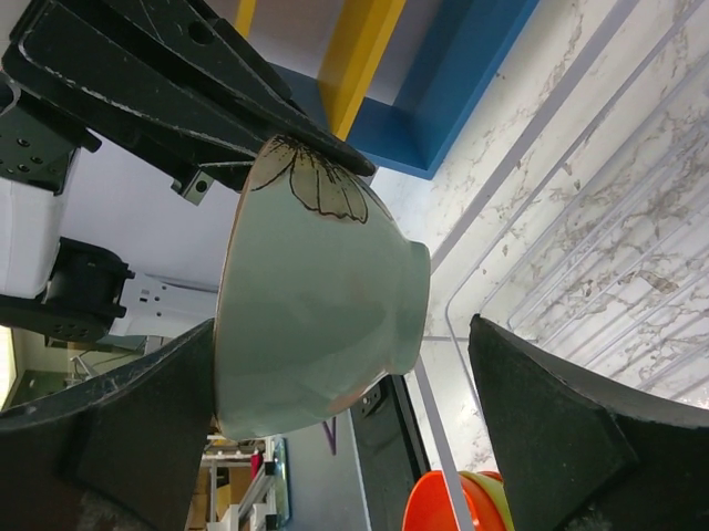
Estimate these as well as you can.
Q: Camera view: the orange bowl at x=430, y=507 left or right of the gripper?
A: right
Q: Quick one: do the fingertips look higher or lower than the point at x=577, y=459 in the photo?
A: higher
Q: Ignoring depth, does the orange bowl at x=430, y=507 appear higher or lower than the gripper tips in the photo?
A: lower
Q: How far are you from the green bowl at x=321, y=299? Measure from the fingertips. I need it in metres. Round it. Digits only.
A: 0.03
